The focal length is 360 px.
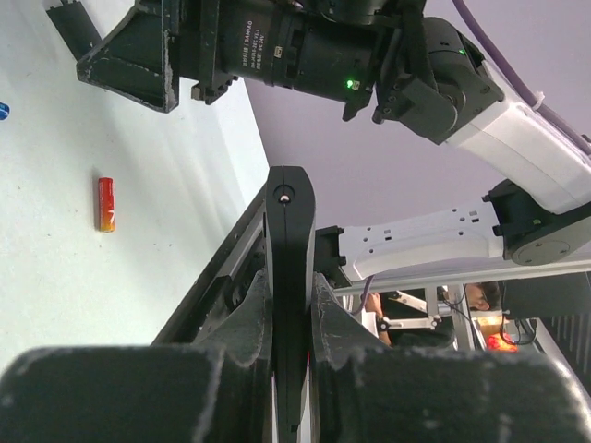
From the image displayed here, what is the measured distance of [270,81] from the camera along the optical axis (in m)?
0.261

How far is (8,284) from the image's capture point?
0.686ft

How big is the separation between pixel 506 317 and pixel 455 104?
2.932 ft

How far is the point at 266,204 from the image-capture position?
3.92 inches

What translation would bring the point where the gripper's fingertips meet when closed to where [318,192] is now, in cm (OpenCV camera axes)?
(4.5, -8.9, 65.6)

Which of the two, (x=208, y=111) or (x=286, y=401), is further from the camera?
(x=208, y=111)

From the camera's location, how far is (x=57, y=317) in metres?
0.236

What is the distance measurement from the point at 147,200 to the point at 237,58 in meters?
0.165

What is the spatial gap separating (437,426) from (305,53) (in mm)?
249

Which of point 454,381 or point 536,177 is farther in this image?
point 536,177

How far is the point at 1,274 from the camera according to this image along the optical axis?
20.6cm

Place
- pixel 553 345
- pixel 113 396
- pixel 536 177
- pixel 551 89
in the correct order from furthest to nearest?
pixel 553 345 > pixel 551 89 > pixel 536 177 > pixel 113 396

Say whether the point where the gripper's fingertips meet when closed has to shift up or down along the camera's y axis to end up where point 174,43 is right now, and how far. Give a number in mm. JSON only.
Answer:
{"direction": "up", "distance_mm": 135}

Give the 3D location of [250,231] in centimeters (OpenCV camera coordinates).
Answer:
(-7.7, 1.1, 57.9)

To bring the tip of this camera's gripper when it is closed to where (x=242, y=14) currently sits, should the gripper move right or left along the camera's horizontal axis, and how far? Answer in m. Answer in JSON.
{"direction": "left", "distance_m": 0.035}

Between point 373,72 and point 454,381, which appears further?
point 373,72

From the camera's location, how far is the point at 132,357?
3.5 cm

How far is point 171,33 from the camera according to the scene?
22.4cm

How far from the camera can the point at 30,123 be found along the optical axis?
0.777ft

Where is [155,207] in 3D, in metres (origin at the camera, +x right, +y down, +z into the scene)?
(-0.141, -0.017, 0.354)

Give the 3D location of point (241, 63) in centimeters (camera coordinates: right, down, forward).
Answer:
(-4.1, -11.4, 25.4)

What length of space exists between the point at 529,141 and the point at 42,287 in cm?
38.0

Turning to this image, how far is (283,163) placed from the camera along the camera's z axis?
78.4cm

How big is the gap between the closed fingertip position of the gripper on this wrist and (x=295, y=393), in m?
0.052

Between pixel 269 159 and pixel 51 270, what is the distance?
1.910 feet

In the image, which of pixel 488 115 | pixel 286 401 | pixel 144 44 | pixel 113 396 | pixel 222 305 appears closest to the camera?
pixel 113 396

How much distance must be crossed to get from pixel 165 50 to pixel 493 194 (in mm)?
380
